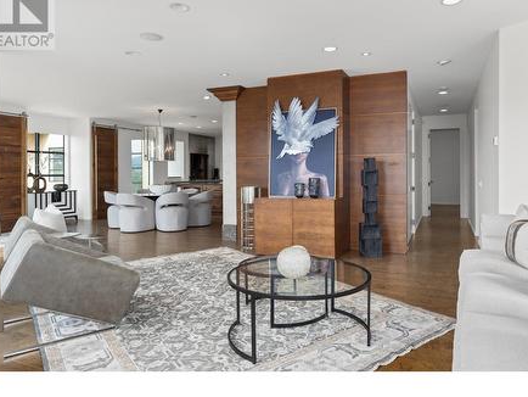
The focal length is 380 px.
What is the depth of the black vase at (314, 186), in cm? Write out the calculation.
Edge pixels: (314, 177), (314, 198)
Actual size ≈ 29.4 cm
Size in the image = 198 − 177 = 21 px
Distance = focal length × actual size / size in the image = 380 × 29.4 / 21 = 532.0 cm
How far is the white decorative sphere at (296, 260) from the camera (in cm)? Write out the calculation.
Edge pixels: (276, 262), (311, 262)
Actual size ≈ 24.3 cm
Size in the image = 311 − 276 = 35 px
Distance = focal length × actual size / size in the image = 380 × 24.3 / 35 = 263.8 cm
